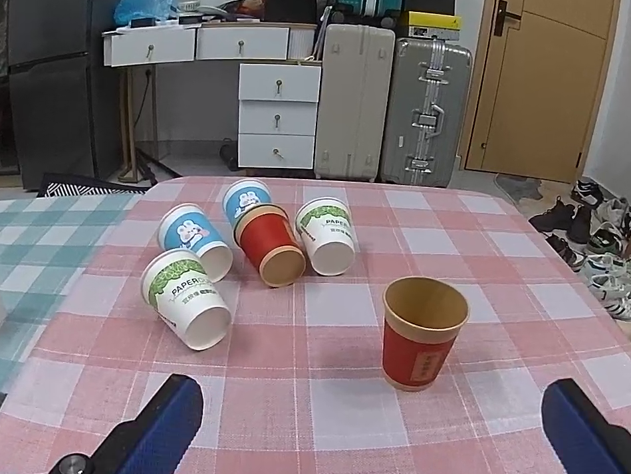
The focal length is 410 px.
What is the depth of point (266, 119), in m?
1.674
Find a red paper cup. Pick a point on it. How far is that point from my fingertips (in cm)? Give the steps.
Where the fingertips would meet: at (370, 372), depth ≈ 13.1 cm
Red paper cup: at (424, 309), depth ≈ 37.5 cm
Ahead = object depth − fingertip depth = 37.5 − 13.1 = 24.4 cm
Right of the fingertips ≈ 4.9 cm
Down from the fingertips ≈ 0.6 cm
Total distance = √(ahead² + right² + down²) = √(24.4² + 4.9² + 0.6²) = 24.9 cm
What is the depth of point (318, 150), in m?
1.785
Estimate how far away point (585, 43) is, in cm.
217.9
